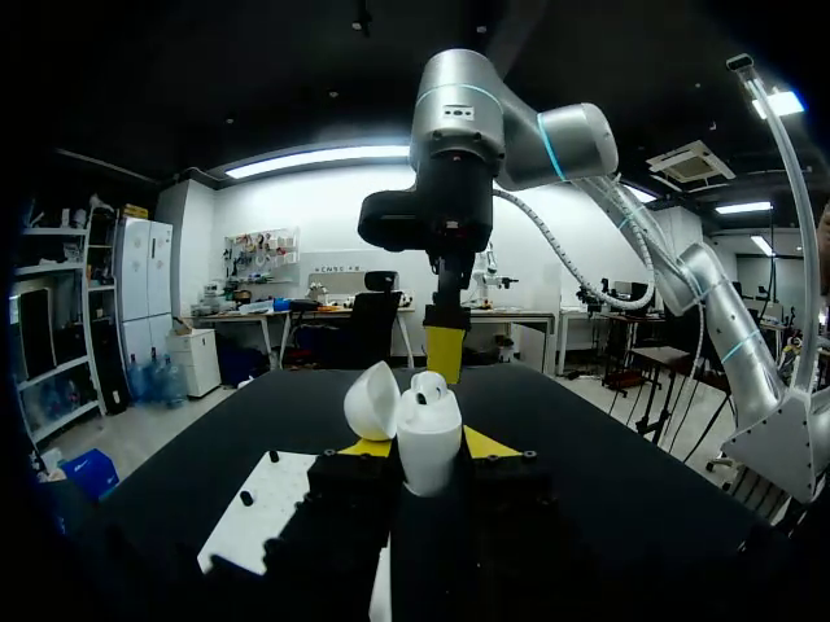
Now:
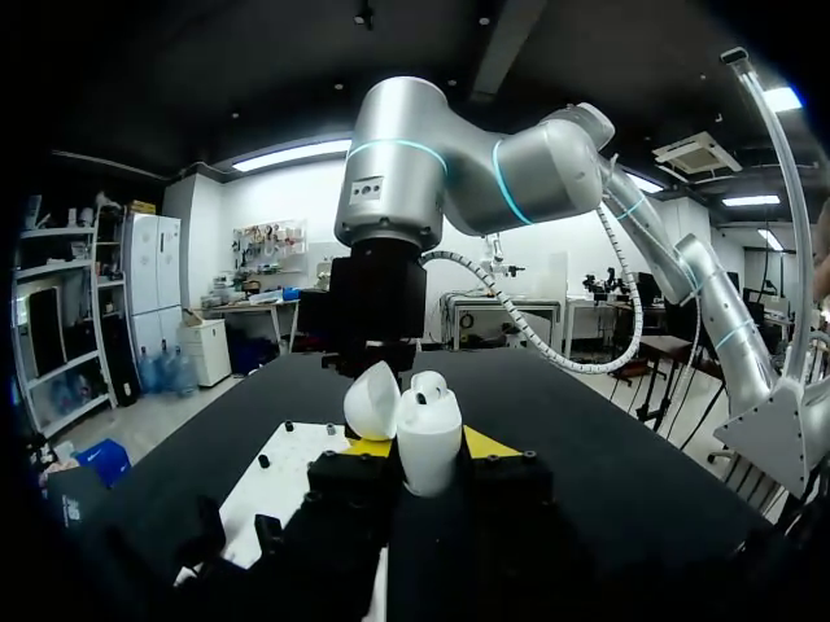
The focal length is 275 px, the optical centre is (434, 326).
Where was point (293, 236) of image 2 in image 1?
[285, 245]
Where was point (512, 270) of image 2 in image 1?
[506, 281]
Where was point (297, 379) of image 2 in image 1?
[284, 398]
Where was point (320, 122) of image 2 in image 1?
[315, 130]
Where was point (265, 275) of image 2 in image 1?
[256, 284]
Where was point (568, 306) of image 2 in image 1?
[562, 318]
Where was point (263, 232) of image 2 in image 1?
[255, 241]
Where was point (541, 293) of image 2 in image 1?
[535, 305]
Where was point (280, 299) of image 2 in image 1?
[271, 310]
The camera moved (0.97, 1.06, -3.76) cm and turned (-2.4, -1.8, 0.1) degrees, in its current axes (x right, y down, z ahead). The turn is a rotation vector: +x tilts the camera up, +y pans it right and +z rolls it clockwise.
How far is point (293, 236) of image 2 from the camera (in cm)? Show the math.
In image 1: (285, 245)
Lens distortion: too large to triangulate
Estimated depth ~ 289.6 cm
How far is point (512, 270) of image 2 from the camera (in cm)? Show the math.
In image 1: (506, 281)
Lens distortion: small
With the camera's turn undone = (506, 281) rotated by (2.4, 1.8, -0.1) degrees = (516, 268)
Disparity in x = 516 - 512 = 4 px, too small to triangulate
Estimated depth ~ 257.1 cm
